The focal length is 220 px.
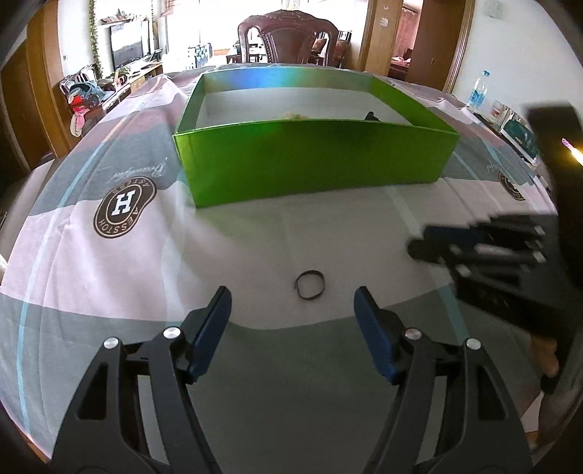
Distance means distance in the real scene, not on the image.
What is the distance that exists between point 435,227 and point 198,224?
0.645ft

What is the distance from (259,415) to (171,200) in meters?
0.185

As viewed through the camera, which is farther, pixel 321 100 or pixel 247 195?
pixel 321 100

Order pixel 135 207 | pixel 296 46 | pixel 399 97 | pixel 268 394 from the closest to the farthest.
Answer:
pixel 268 394 → pixel 135 207 → pixel 399 97 → pixel 296 46

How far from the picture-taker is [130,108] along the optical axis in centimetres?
35.6

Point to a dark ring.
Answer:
(309, 285)

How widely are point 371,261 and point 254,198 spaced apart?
108 mm

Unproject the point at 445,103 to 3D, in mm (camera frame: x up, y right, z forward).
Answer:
(437, 527, 541)

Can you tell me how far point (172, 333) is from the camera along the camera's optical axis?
70 mm

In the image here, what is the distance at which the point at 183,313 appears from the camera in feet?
0.415

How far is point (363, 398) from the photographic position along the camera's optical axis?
0.102 m

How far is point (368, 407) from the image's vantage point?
0.321 ft

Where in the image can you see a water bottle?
(477,90)

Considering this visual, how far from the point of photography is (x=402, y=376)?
57mm

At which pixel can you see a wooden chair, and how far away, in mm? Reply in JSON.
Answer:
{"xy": [288, 41], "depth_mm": 729}

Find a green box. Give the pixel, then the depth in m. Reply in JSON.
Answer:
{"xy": [313, 160], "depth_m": 0.172}

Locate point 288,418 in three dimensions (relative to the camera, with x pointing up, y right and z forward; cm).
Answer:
(-10.6, -0.2, 9.4)

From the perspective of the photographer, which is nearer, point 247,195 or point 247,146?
point 247,146

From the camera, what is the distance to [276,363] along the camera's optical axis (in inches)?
4.51

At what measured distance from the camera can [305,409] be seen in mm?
98

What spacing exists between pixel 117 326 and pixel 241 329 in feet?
0.307
